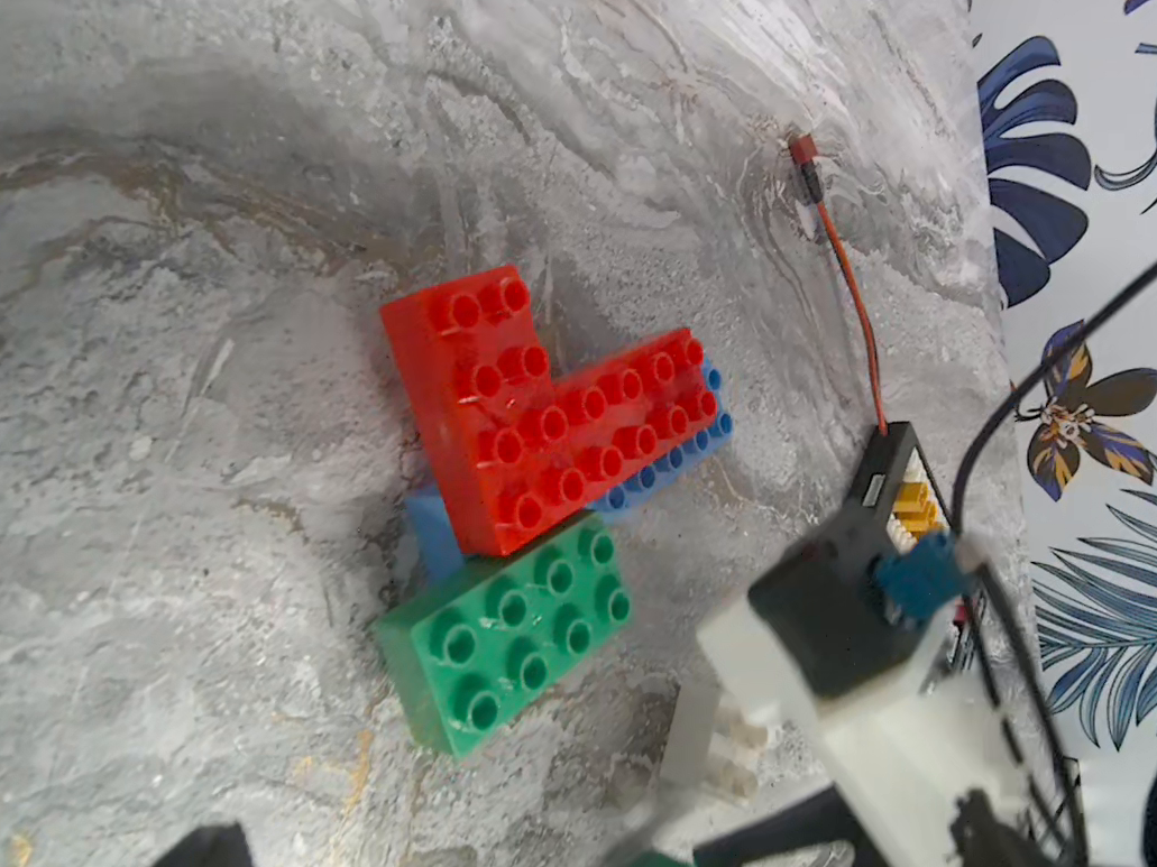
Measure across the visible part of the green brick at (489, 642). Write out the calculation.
Physical size: about 6.3 cm
Endpoints: (401, 700), (614, 562)
Size in pixels = sqrt((614 - 401)^2 + (700 - 562)^2) = 254 px
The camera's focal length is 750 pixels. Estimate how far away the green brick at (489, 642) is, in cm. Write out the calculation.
Depth = focal length * physical size / size in pixels = 750 * 6.3 / 254 = 18.6 cm
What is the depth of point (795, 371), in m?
0.359
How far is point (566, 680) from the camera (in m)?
0.246
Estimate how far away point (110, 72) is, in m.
0.165
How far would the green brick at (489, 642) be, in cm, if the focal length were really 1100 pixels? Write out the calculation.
Depth = focal length * physical size / size in pixels = 1100 * 6.3 / 254 = 27.3 cm
